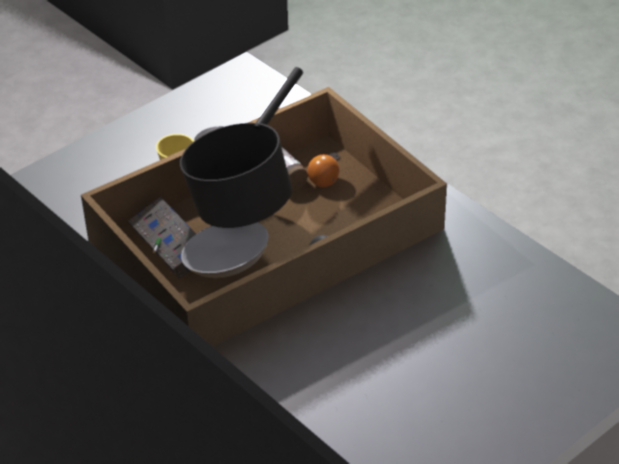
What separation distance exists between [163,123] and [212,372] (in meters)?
1.101

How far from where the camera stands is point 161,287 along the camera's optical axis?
264.3cm

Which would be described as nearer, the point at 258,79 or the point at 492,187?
the point at 258,79

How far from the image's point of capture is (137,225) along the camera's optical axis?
2.873 m

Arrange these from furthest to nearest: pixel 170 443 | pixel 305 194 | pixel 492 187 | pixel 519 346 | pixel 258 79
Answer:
pixel 492 187
pixel 258 79
pixel 305 194
pixel 519 346
pixel 170 443

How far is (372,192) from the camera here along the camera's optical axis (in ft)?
9.810

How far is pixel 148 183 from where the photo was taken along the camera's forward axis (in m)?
2.896

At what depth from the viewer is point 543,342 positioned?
266.8 cm

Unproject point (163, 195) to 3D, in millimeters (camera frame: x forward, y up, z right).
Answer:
(2942, 74, -298)

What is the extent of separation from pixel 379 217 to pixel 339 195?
0.242m

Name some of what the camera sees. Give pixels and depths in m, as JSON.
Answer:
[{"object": "pot", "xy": [236, 159], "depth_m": 2.912}]

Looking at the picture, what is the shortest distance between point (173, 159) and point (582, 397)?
942mm

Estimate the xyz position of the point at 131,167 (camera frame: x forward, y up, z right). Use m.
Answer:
(3.071, 0.137, -0.381)

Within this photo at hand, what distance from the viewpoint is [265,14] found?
4.953 m

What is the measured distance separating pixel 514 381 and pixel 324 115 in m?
0.796

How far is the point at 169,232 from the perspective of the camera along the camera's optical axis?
111.80 inches

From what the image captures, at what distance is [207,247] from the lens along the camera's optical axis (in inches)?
109.90

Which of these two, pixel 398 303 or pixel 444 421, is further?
pixel 398 303
